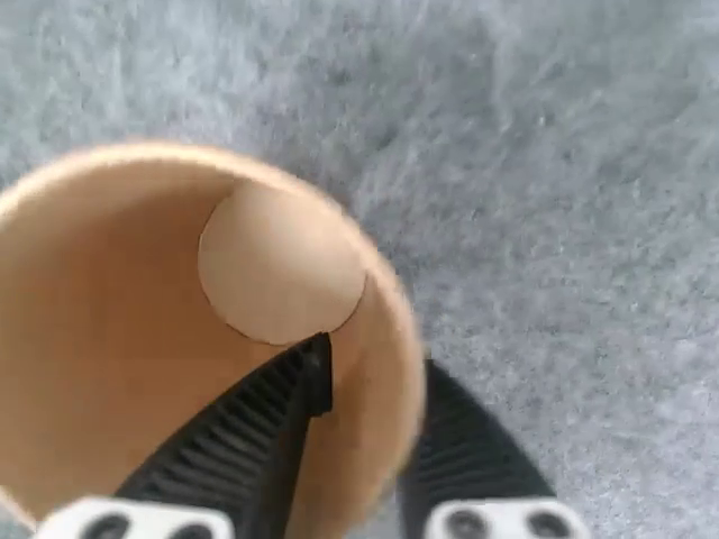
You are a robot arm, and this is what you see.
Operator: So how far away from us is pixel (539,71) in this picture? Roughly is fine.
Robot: Pixel (539,71) sits about 15 cm away.
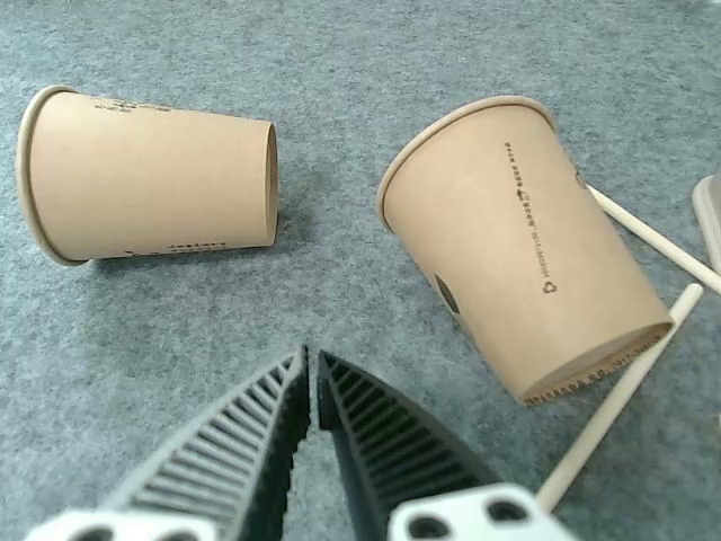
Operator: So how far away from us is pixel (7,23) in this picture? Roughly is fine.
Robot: Pixel (7,23) sits about 35 cm away.
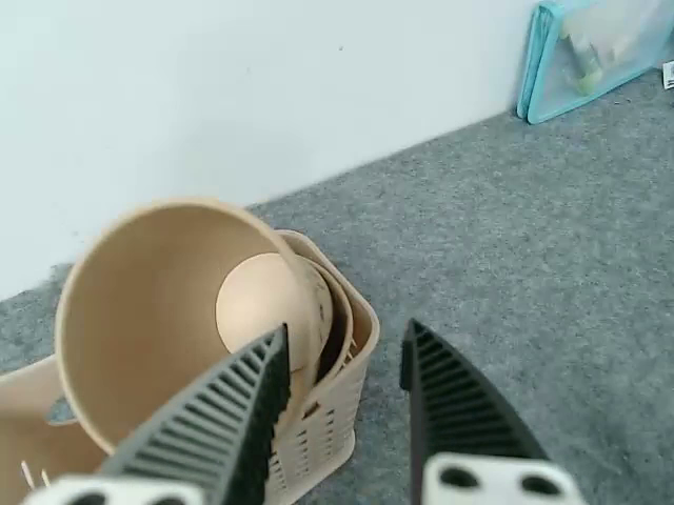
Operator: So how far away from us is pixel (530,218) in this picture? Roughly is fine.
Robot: Pixel (530,218) sits about 39 cm away.
